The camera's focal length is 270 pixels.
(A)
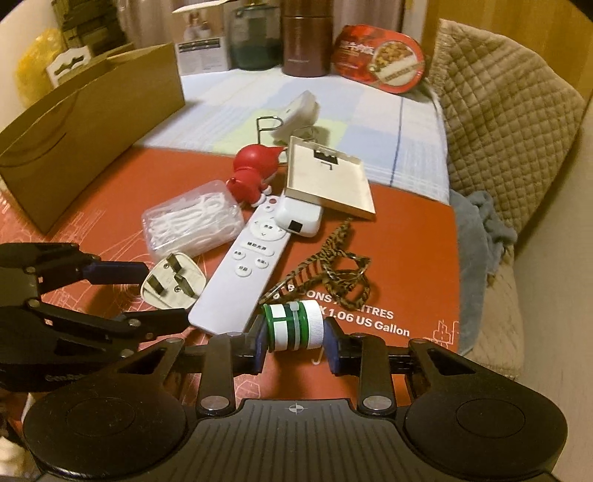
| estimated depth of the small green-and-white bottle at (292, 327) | 13.7 cm |
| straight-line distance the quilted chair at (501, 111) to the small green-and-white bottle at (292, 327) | 65.9 cm |
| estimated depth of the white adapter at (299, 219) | 22.6 cm |
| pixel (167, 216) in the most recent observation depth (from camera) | 22.5 cm |
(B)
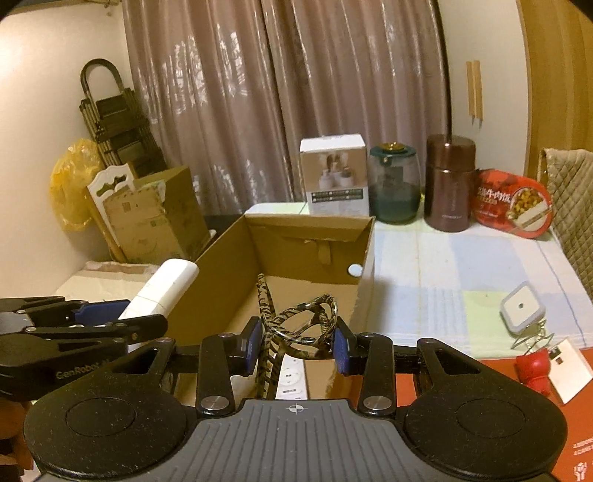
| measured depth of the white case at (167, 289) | 21.0 cm |
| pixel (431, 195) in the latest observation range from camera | 52.5 cm |
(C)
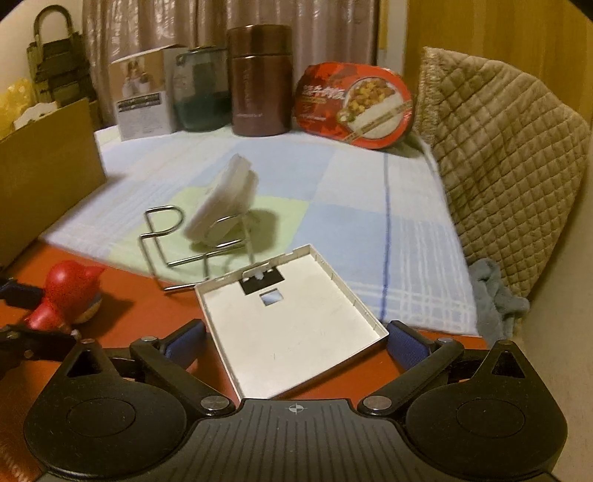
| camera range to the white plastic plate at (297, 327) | 14.5 cm |
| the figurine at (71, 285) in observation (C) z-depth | 13.3 cm |
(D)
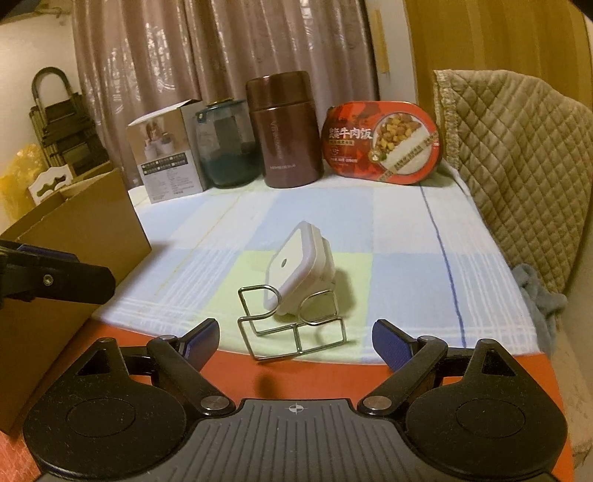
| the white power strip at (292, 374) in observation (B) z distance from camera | 32.0 cm |
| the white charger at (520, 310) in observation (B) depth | 29.2 cm |
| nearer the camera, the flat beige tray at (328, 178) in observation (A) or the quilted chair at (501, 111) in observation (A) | the flat beige tray |
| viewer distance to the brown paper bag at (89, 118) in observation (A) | 25.7 cm |
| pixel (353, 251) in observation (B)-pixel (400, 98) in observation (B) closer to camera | pixel (353, 251) in observation (B) |
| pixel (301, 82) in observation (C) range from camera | 40.5 cm |
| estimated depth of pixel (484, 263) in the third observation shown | 47.1 cm |
